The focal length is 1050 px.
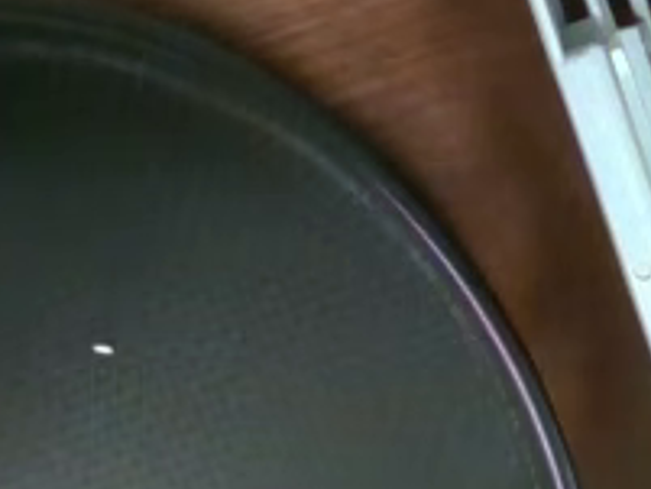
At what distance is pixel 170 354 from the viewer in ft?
1.098

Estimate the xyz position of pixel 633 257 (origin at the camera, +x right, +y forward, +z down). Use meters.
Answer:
(0.055, 0.182, 0.002)

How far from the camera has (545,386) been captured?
299 mm

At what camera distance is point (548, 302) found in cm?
29.4

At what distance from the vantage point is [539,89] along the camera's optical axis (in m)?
0.281

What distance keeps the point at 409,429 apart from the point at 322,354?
33 millimetres

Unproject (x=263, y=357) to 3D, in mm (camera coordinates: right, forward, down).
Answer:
(-17, 324, 33)

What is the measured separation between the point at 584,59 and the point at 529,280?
124mm

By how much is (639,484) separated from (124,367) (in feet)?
0.522

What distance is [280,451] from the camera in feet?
1.079

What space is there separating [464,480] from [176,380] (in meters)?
0.093

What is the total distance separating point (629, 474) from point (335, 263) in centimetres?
10.2

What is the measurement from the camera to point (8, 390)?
35.8 cm

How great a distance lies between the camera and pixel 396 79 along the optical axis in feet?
0.968

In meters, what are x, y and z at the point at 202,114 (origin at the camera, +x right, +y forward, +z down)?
(-0.035, 0.313, -0.039)

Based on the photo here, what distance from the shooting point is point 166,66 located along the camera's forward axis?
12.15 inches

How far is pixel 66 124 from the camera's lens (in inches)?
12.97

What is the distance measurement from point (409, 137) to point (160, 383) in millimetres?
111
